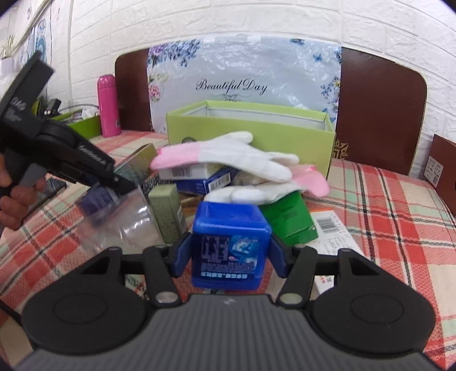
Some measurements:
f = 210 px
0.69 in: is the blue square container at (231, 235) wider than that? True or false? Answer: True.
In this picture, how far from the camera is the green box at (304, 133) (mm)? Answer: 273 mm.
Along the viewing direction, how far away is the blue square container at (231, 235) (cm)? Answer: 11.2 cm, roughly.
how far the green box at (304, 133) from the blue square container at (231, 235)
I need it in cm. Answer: I get 21.5 cm.
